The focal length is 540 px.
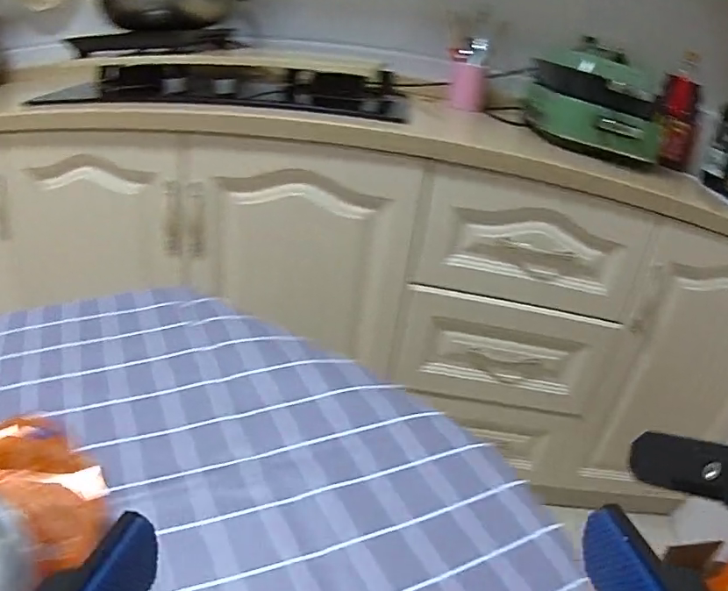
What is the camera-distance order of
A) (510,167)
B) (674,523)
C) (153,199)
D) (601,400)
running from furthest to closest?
1. (674,523)
2. (601,400)
3. (153,199)
4. (510,167)

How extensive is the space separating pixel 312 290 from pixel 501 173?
1.269 feet

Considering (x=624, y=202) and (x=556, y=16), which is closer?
(x=624, y=202)

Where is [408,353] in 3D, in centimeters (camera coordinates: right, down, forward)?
(8.3, 10.9, 100.8)

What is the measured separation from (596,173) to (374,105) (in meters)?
0.427

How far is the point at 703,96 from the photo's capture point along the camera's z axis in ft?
3.888

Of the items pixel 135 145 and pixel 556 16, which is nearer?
pixel 135 145

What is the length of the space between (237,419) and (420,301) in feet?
2.120

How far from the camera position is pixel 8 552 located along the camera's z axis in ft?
0.510

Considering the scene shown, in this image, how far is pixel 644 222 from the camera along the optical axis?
833 mm

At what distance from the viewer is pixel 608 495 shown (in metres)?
1.147

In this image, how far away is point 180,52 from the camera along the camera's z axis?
0.943m

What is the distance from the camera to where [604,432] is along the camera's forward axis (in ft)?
3.459

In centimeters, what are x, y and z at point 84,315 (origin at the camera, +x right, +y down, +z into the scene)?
(-24.0, 1.1, 42.2)

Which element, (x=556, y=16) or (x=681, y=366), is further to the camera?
(x=556, y=16)

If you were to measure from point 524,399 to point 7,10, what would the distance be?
1835 millimetres

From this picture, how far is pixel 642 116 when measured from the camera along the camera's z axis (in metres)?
0.855

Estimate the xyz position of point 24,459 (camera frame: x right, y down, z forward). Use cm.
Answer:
(-15.8, 7.1, 20.6)

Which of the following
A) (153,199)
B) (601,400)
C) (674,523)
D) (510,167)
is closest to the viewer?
(510,167)

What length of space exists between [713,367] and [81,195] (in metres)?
1.302

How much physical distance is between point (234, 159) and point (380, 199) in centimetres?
25.0

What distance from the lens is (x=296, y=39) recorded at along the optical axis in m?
1.288

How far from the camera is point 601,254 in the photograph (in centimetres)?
87.1
